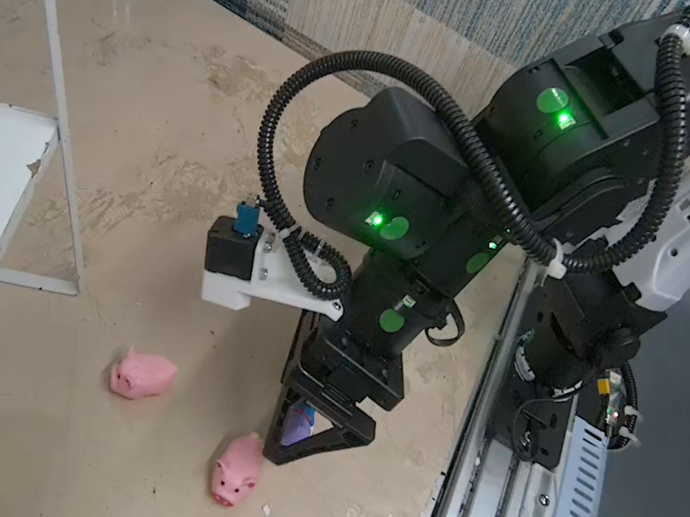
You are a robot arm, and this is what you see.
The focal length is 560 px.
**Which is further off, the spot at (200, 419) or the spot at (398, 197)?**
the spot at (200, 419)

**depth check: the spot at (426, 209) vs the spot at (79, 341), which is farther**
the spot at (79, 341)

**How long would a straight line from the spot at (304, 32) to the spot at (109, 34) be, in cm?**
27.4 cm

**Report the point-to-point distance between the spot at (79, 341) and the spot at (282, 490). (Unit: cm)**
19.5 cm

